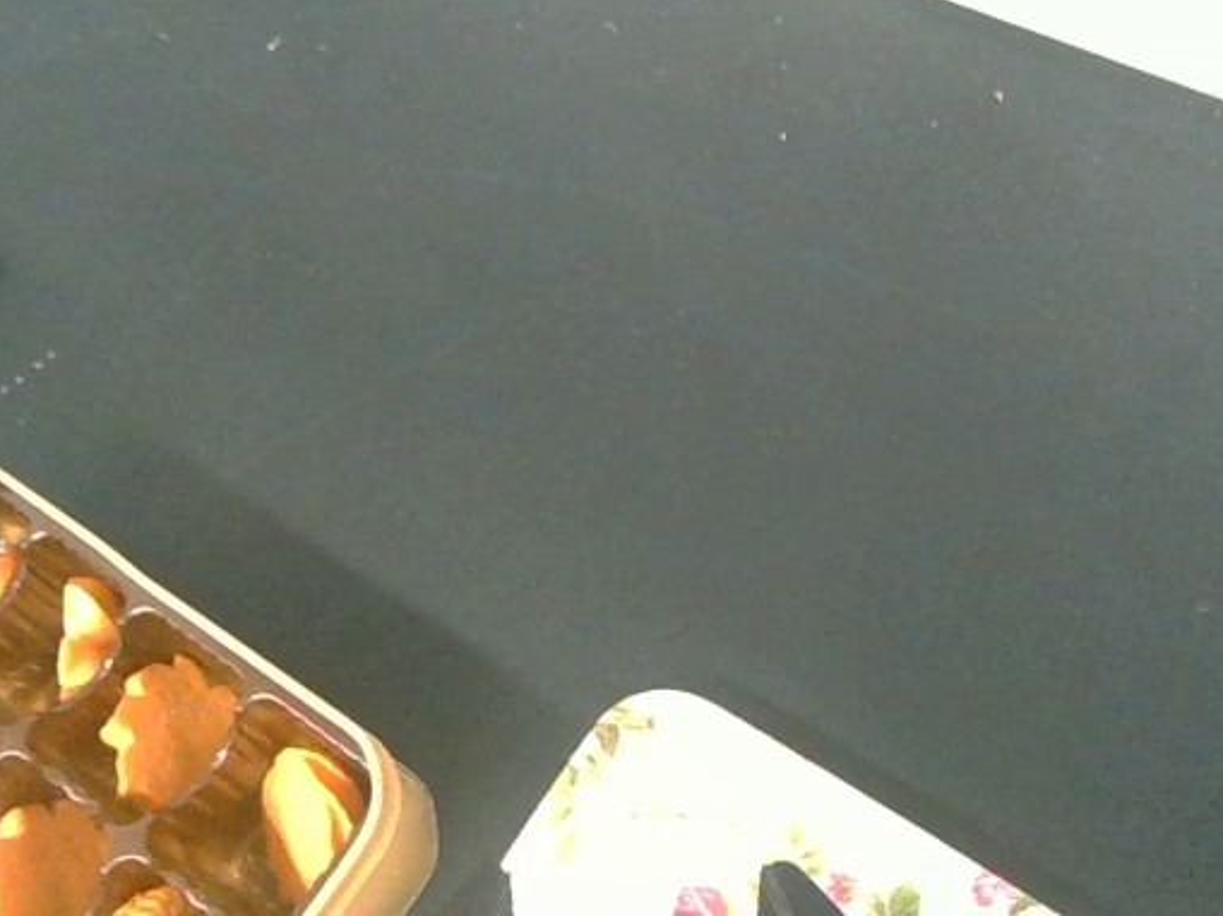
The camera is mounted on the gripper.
object width the orange cookie @ (169, 724): 27 mm
